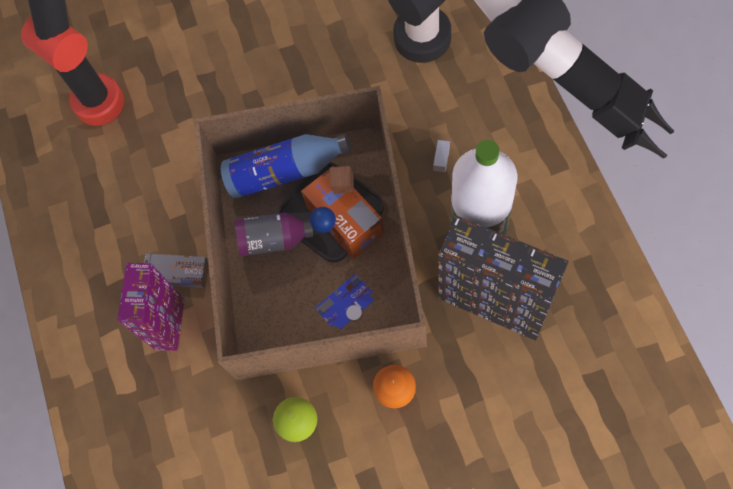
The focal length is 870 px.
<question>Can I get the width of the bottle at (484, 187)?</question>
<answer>Roughly 8 centimetres</answer>
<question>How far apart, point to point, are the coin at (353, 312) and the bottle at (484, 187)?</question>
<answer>Roughly 33 centimetres</answer>
